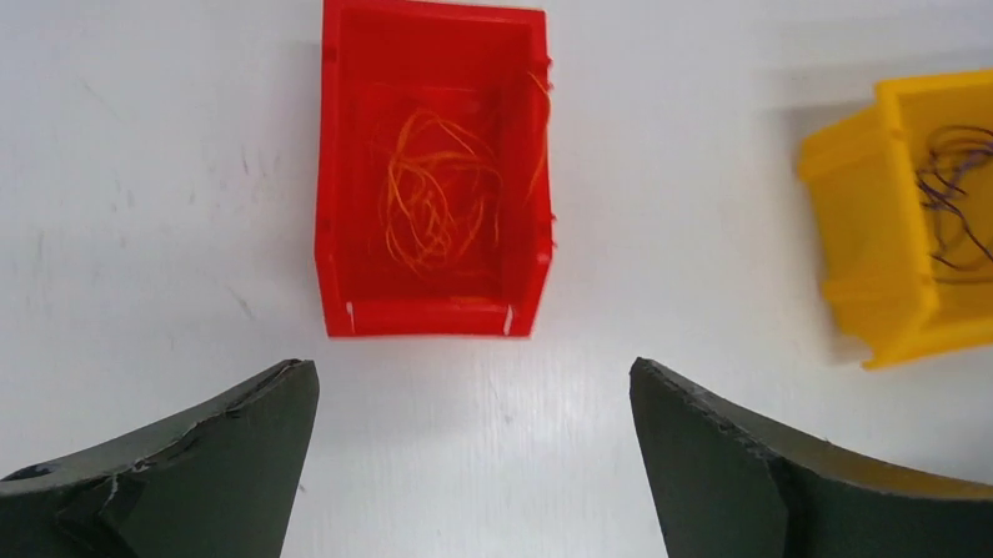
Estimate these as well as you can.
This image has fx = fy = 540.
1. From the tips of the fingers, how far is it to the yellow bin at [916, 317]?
33.3 cm
